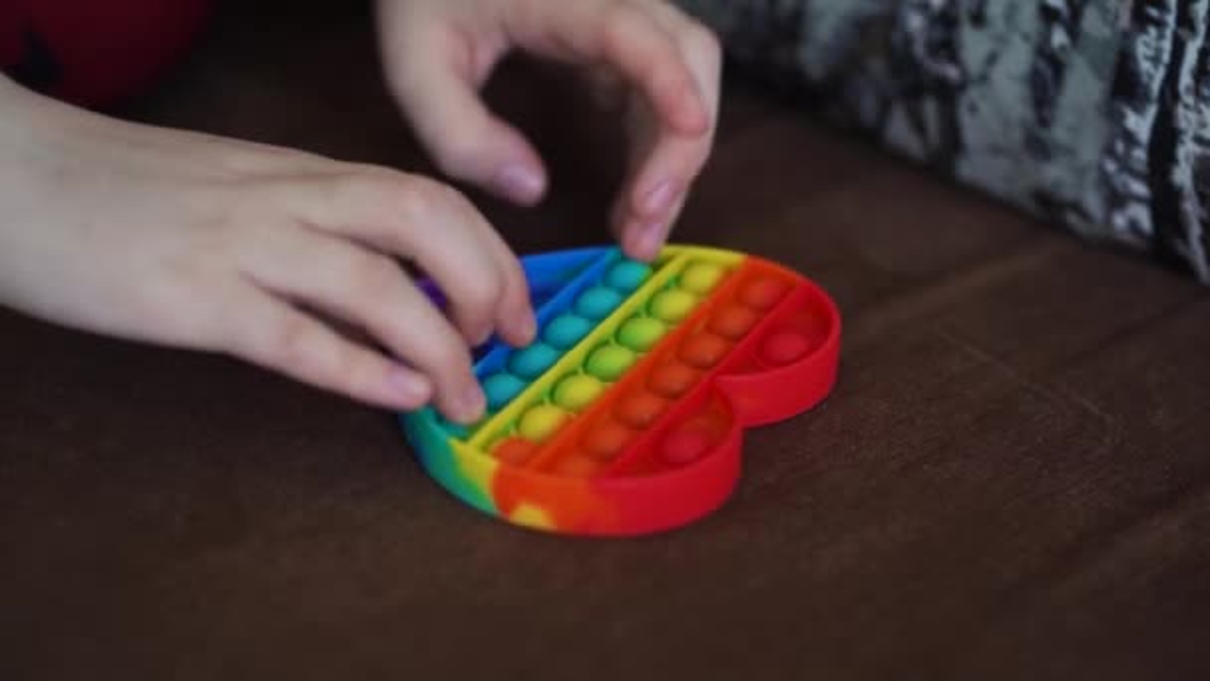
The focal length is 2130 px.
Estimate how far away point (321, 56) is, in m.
0.738
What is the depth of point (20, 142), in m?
0.537
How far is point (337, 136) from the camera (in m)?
0.687
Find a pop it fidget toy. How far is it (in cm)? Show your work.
Position in the image: (635, 389)
Edges: (432, 476), (830, 301)
Apparent span = sqrt((830 - 432)^2 + (476 - 301)^2) = 435 px
Real span ≈ 11.5 cm
Distance from the camera = focal length * real span / apparent span = 2130 * 11.5 / 435 = 56.3 cm
